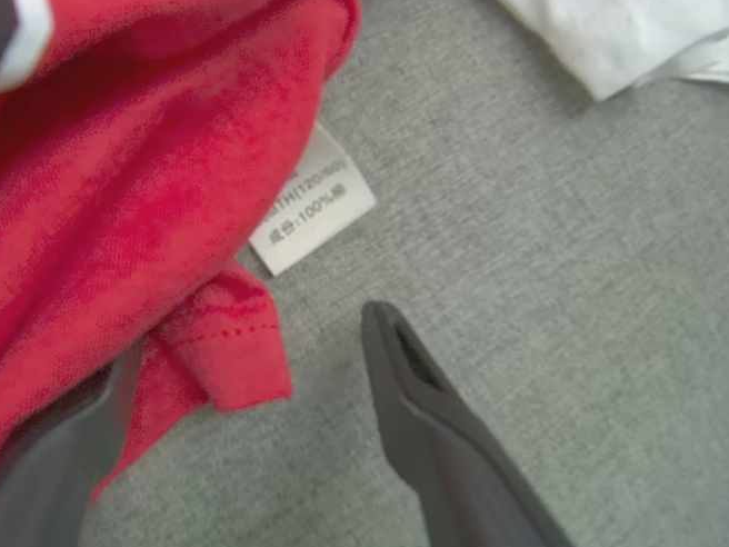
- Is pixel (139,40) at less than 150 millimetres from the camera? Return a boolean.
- true
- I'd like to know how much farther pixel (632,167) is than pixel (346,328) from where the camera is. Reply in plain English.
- Subtracting the depth of pixel (346,328) from that of pixel (632,167) gives 43 millimetres.
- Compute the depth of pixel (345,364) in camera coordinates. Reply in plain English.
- As far as I can tell, pixel (345,364) is 111 millimetres from the camera.
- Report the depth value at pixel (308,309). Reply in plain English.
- The estimated depth of pixel (308,309) from the camera is 109 millimetres.
